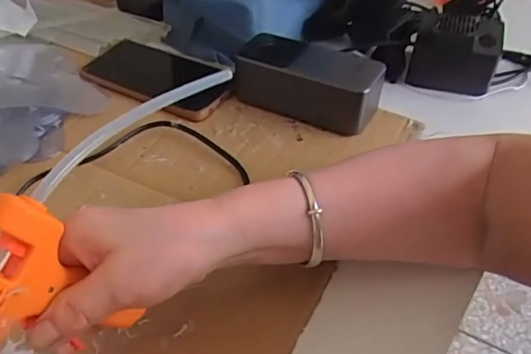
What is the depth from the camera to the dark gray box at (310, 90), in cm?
45.4
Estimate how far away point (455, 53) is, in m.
0.452
